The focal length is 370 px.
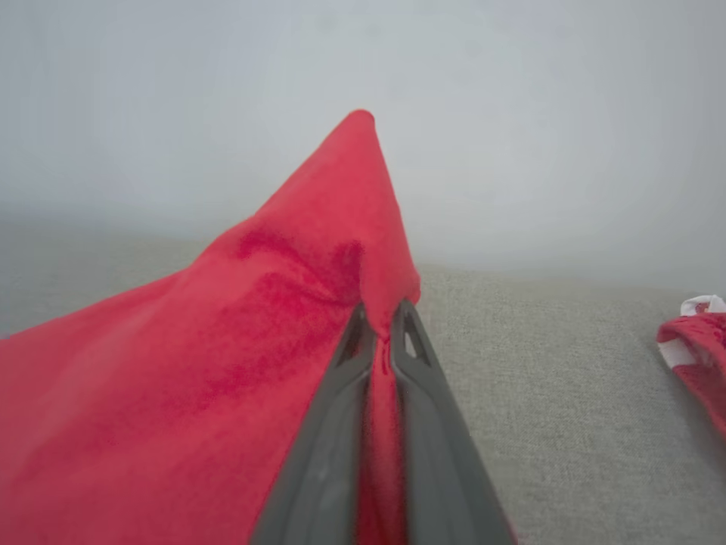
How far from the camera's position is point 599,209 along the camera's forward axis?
0.362 meters

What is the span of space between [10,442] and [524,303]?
280mm

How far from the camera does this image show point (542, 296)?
25.0 centimetres

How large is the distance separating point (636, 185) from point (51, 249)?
510 mm

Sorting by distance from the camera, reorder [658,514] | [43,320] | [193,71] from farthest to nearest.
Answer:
[193,71] → [43,320] → [658,514]

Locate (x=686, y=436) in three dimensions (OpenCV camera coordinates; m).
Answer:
(0.157, 0.079, 0.157)

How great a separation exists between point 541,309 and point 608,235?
0.206 m

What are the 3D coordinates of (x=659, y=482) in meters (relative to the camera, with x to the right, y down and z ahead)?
(0.129, 0.091, 0.141)

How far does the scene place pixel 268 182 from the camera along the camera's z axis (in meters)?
0.427

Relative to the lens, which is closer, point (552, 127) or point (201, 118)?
point (552, 127)

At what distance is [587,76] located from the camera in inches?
11.94

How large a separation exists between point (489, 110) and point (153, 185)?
1.244ft

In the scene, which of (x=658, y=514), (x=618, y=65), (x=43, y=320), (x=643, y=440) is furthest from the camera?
(x=618, y=65)

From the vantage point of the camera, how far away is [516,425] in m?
0.167

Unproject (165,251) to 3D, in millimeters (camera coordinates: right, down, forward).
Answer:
(-152, -16, 305)

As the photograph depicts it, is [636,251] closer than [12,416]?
No

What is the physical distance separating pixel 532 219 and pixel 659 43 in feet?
0.569

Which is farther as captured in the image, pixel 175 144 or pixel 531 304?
pixel 175 144

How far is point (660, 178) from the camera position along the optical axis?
13.08 inches

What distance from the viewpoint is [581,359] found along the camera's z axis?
0.656ft

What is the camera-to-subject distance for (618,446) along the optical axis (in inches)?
6.12

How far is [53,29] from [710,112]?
0.602 m

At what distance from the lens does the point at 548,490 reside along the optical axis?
142 millimetres
